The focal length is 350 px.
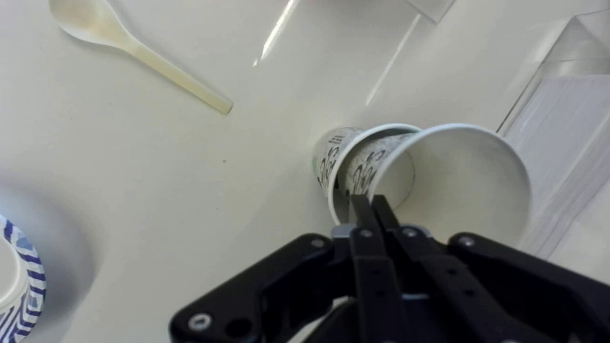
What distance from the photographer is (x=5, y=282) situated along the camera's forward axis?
0.988 ft

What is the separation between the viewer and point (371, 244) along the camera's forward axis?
120 mm

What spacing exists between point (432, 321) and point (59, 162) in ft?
1.034

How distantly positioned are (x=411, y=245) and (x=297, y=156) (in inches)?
8.79

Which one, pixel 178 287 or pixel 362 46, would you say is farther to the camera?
pixel 178 287

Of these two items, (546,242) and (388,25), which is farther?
(388,25)

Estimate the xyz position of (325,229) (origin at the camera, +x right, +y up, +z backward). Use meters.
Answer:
(0.019, -0.058, -0.361)

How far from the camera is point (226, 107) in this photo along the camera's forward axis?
0.307 m

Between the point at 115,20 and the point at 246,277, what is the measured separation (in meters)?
0.257

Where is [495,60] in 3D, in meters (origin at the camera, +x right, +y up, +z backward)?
(0.190, 0.115, -0.353)

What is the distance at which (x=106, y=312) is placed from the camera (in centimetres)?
33.2

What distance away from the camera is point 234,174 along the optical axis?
1.067 feet

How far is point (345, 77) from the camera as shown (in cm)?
32.5

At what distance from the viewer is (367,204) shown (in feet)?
0.510

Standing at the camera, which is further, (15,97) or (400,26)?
(400,26)

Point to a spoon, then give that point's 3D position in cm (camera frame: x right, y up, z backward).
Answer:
(167,69), at (-11.5, 8.5, -28.6)

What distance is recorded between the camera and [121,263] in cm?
32.3

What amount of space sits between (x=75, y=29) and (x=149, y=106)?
0.074 meters
